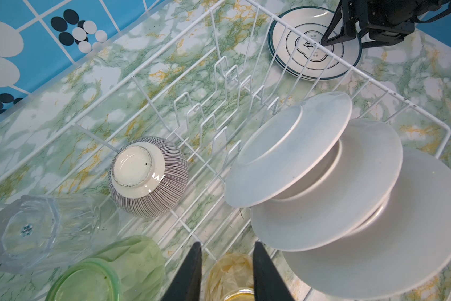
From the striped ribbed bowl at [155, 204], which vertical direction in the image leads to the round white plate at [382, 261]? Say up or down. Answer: down
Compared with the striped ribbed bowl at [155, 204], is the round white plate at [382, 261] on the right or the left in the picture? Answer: right
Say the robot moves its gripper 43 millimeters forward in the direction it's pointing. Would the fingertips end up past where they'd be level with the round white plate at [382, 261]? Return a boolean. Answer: true
